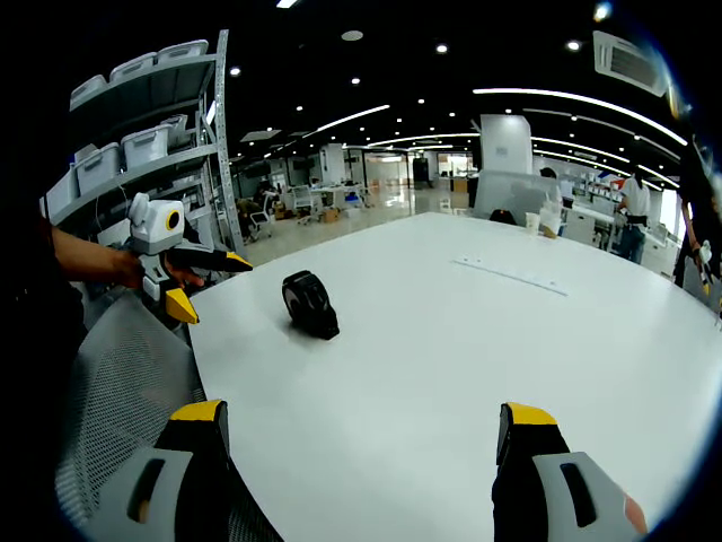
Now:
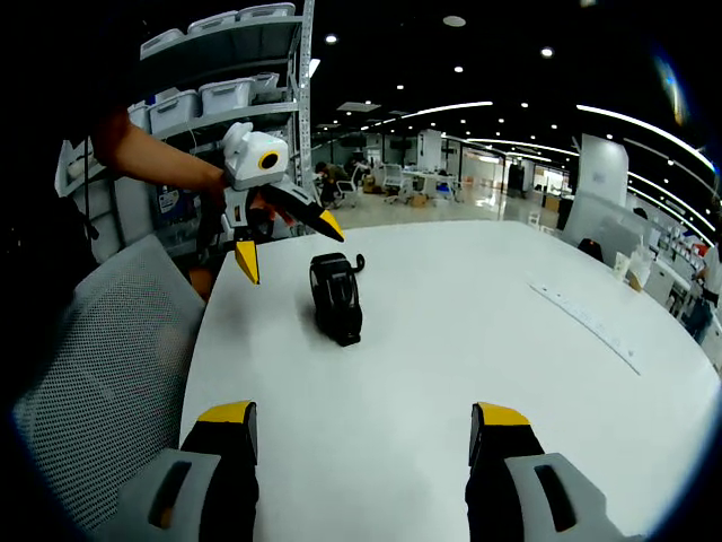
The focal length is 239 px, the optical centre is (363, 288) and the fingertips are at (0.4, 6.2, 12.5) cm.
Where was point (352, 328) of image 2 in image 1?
[331, 324]
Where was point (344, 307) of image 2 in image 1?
[321, 310]
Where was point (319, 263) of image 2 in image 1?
[293, 281]
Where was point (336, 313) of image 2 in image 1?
[318, 315]
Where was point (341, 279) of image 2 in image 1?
[316, 288]
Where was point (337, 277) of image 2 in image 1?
[313, 287]
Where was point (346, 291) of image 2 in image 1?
[321, 297]
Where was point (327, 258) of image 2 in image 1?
[297, 276]
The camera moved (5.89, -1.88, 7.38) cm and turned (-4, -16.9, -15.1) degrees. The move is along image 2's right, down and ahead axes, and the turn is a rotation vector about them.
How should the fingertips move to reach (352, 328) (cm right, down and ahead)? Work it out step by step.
In image 1: (331, 324)
Lens distortion: small
With the camera's turn undone = (331, 324) rotated by (4, 16.9, 15.1) degrees = (395, 307)
Parallax in x = 395 - 352 = 43 px
Pixels from centre = 395 - 363 = 32 px
Depth = (focal length * move right - pixels from centre * move ahead) / parallax = (239 * 5.89 - 32 * 7.38) / 43 = (1407.71 - 236.16) / 43 = 1171.55 / 43 = 27.2 cm
Right of the camera = (x - centre x) * depth / focal length = (352 - 363) * 27.2 / 239 = -1.3 cm
Down from the camera = (y - centre y) * depth / focal length = (328 - 288) * 27.2 / 239 = 4.6 cm
From the fingertips = (right, down, depth) - fingertips = (-1.3, 4.6, 27.2) - (0.4, 6.2, 12.5) = (-1.7, -1.6, 14.7) cm
Between the fingers? no
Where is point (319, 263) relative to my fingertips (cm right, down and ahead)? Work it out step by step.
In image 1: (293, 281)
Lens distortion: small
With the camera's turn undone = (293, 281) rotated by (4, 16.9, 15.1) degrees = (371, 257)
Parallax in x = 371 - 319 = 52 px
Pixels from centre = 371 - 363 = 8 px
Depth = (focal length * move right - pixels from centre * move ahead) / parallax = (239 * 5.89 - 8 * 7.38) / 52 = (1407.71 - 59.04) / 52 = 1348.67 / 52 = 25.9 cm
Right of the camera = (x - centre x) * depth / focal length = (319 - 363) * 25.9 / 239 = -4.8 cm
Down from the camera = (y - centre y) * depth / focal length = (263 - 288) * 25.9 / 239 = -2.7 cm
From the fingertips = (right, down, depth) - fingertips = (-4.8, -2.7, 25.9) - (0.4, 6.2, 12.5) = (-5.2, -8.9, 13.4) cm
Between the fingers? no
